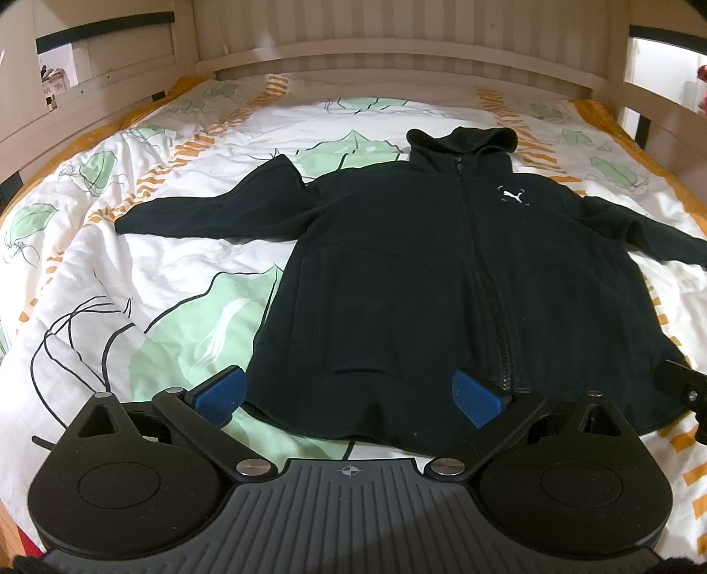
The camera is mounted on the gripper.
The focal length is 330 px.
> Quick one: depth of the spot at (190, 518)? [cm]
4.3 cm
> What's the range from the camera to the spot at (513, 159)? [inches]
23.2 in
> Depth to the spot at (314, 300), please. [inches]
13.5 in
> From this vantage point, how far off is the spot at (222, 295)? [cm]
35.5 cm
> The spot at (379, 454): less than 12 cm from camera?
no
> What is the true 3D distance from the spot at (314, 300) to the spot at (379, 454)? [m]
0.176 m
